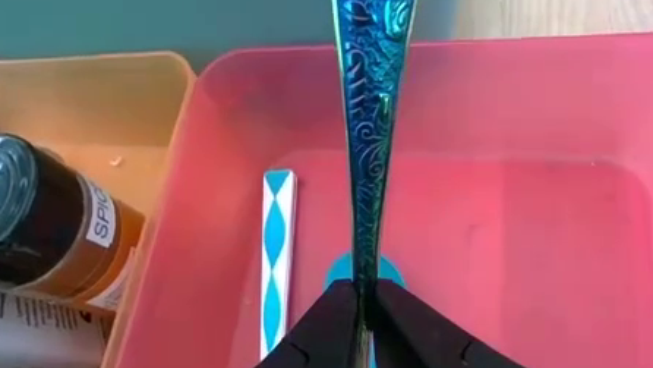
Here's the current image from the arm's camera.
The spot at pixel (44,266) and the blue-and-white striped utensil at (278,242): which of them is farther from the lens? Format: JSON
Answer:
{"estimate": "blue-and-white striped utensil at (278,242)"}
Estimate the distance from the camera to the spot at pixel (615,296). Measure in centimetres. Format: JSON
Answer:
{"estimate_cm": 17.8}
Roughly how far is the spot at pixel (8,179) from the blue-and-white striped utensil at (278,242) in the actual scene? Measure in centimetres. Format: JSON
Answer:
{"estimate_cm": 10.7}
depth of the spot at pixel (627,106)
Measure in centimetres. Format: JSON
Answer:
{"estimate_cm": 17.4}
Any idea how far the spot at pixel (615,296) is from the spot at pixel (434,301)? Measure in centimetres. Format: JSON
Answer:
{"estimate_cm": 6.7}
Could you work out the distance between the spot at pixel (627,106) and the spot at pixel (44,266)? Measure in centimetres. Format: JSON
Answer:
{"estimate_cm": 20.4}
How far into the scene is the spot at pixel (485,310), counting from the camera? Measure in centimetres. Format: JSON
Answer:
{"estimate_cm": 18.7}
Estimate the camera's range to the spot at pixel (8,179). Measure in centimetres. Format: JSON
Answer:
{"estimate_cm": 13.4}
